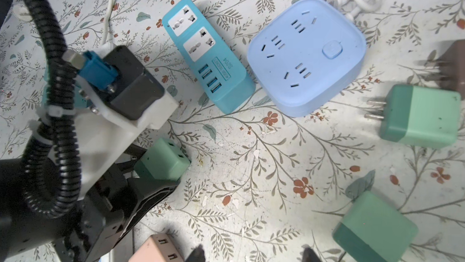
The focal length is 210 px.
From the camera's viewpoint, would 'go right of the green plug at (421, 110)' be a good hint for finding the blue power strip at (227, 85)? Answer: no
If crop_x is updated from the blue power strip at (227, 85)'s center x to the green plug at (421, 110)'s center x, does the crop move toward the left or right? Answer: right
